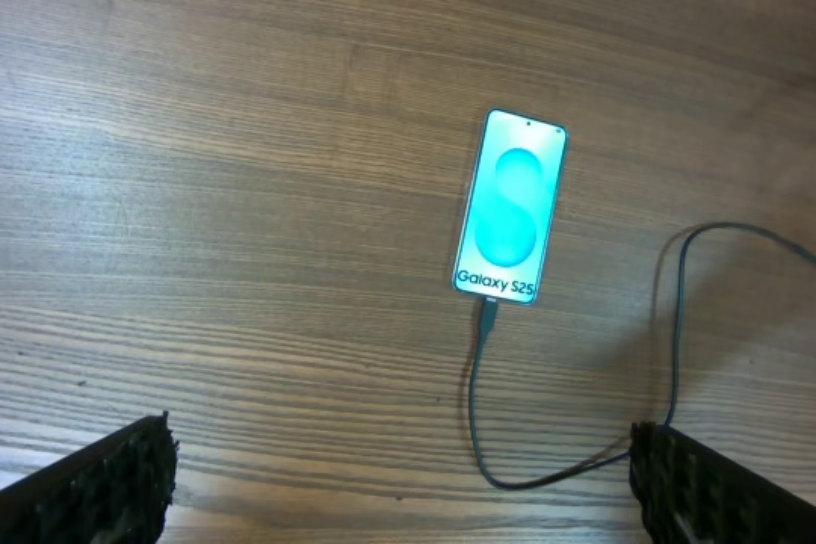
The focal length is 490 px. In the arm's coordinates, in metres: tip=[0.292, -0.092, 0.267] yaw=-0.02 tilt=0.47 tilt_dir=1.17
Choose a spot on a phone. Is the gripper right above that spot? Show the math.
Phone: pixel (499, 259)
Where the gripper would land: (341, 310)
Gap right in the picture ≈ 0.124 m
Gap up in the picture ≈ 0.040 m
Picture right, in the arm's axes = (cos(yaw), sin(yaw)) = (cos(-0.02), sin(-0.02)) = (1.000, -0.020)
Picture up, in the arm's axes = (-sin(yaw), cos(yaw)) = (0.020, 1.000)
Move = gap right · picture right + gap up · picture up = 0.124 · (1.000, -0.020) + 0.040 · (0.020, 1.000) = (0.125, 0.038) m
Target = tip + move = (0.292, -0.092) + (0.125, 0.038) = (0.417, -0.054) m
Distance to move = √(0.125² + 0.038²) = 0.131 m
Lined up (within 0.02 m)? 0.131 ≥ 0.02, so no
